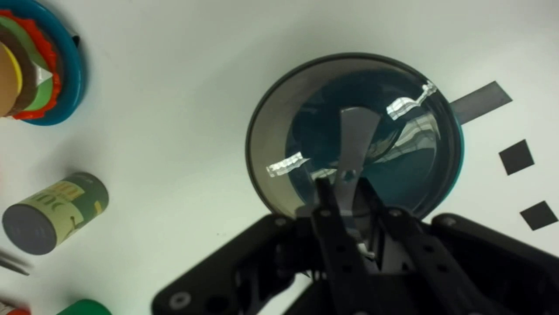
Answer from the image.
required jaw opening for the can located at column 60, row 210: 1.7 inches
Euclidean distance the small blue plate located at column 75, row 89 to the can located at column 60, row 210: 3.6 inches
